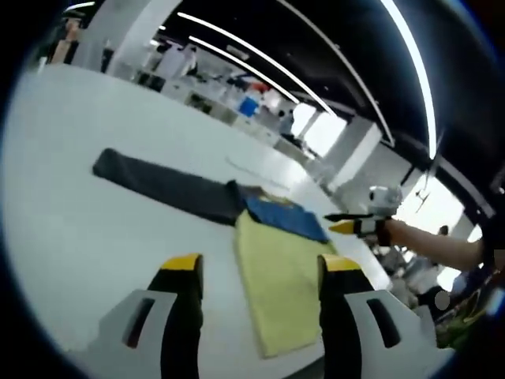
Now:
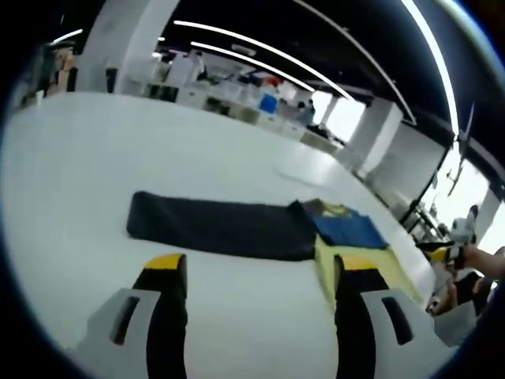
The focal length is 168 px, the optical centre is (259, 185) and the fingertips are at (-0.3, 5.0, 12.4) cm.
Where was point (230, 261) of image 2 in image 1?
[160, 207]
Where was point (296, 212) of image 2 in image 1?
[231, 190]
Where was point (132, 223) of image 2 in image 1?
[98, 166]
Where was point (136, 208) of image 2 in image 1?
[103, 158]
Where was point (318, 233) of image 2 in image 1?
[246, 209]
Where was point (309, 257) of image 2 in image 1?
[230, 223]
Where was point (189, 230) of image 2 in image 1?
[137, 179]
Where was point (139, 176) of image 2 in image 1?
[111, 139]
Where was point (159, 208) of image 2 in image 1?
[119, 161]
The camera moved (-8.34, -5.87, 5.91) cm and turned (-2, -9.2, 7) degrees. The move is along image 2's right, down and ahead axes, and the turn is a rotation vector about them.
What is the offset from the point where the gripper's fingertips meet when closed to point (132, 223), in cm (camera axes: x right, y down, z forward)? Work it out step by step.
In image 1: (98, 166)
Lens distortion: too large to triangulate
Depth by eye ≈ 17.7 cm
Right of the camera ≈ -17.4 cm
Down from the camera ≈ 5.2 cm
Offset = (right, down, depth) − fingertips = (-17.4, 5.2, 17.7) − (-0.3, 5.0, 12.4) = (-17.1, 0.2, 5.3) cm
Between the fingers? no
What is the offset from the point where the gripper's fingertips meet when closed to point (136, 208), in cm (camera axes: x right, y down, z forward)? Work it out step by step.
In image 1: (103, 158)
Lens distortion: too large to triangulate
Depth by eye ≈ 19.8 cm
Right of the camera ≈ -18.3 cm
Down from the camera ≈ 3.4 cm
Offset = (right, down, depth) − fingertips = (-18.3, 3.4, 19.8) − (-0.3, 5.0, 12.4) = (-18.0, -1.6, 7.4) cm
Between the fingers? no
